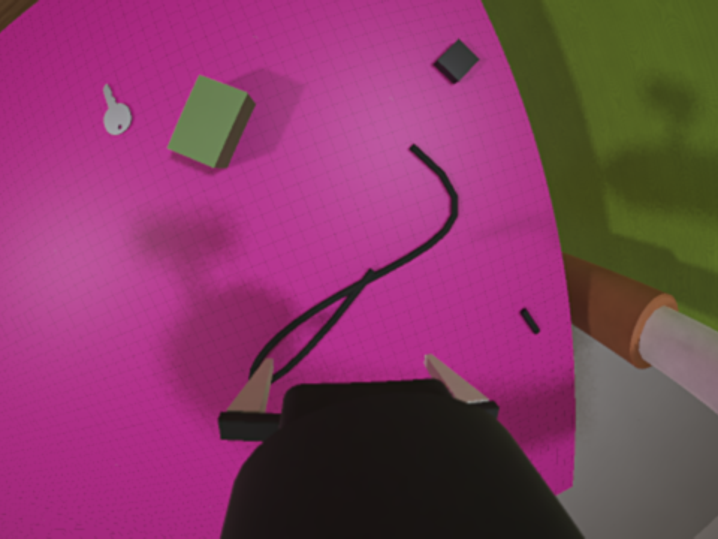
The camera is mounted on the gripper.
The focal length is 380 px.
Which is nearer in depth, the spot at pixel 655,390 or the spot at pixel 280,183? the spot at pixel 280,183
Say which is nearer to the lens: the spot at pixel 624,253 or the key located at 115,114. the key located at 115,114
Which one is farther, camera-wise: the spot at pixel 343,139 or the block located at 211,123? the spot at pixel 343,139
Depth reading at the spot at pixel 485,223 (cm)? about 30.0cm
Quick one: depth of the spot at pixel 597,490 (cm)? about 157.2cm
